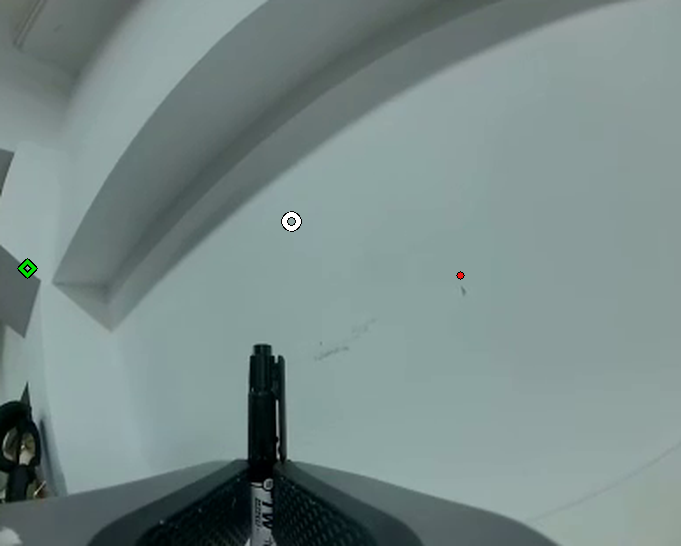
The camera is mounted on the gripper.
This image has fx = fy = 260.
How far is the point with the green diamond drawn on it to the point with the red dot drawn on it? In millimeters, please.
987 millimetres.

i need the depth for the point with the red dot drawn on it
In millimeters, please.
327 millimetres.

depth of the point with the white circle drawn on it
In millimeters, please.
422 millimetres.

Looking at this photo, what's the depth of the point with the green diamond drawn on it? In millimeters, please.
420 millimetres.

